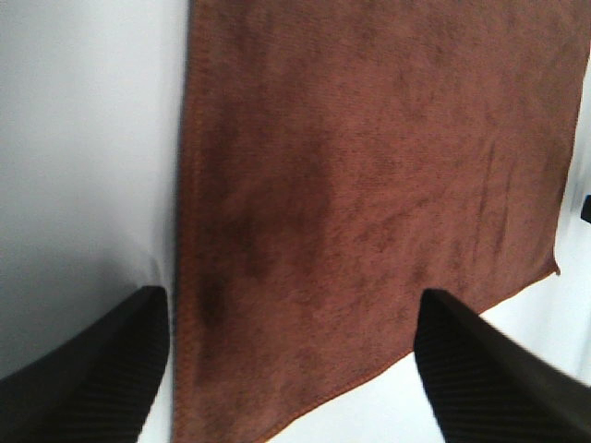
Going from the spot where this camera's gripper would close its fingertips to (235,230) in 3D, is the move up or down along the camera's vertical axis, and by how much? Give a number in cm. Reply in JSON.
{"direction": "up", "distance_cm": 2.3}

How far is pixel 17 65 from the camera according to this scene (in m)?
0.09

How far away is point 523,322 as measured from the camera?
1.082ft

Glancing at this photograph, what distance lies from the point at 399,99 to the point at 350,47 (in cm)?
3.4

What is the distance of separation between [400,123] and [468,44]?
0.06 m

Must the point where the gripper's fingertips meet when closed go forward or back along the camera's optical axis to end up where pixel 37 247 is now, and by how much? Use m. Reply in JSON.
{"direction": "back", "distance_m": 0.023}

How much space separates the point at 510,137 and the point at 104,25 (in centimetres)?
22.0

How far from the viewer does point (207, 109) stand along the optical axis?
0.12 m

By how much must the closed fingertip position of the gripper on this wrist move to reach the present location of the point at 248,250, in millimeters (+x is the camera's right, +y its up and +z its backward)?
(-14, 17, -17)

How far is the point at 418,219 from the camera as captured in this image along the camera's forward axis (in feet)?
0.66

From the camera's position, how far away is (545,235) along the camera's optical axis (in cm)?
32.4

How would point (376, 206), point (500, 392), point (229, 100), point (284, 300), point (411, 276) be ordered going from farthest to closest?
point (411, 276) > point (376, 206) > point (284, 300) > point (229, 100) > point (500, 392)

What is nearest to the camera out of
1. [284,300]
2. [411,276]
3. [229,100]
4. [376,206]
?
[229,100]

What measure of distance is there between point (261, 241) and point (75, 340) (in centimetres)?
6.3

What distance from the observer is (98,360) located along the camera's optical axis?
81mm

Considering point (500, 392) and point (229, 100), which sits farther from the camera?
point (229, 100)

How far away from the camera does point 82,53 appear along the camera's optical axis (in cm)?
9.7

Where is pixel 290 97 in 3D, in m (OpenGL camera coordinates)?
(-0.001, 0.031, -0.137)

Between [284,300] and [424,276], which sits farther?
[424,276]

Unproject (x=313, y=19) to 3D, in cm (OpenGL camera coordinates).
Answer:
(0.6, 5.5, -13.8)

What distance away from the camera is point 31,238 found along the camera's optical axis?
97mm

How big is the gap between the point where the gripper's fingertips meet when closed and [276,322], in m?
0.03

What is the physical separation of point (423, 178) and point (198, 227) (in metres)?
0.11

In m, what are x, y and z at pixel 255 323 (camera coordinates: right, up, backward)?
(-0.012, -0.039, -0.145)

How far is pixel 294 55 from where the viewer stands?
135 mm

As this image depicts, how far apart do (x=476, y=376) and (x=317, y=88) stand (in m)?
0.09

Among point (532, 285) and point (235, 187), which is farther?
point (532, 285)
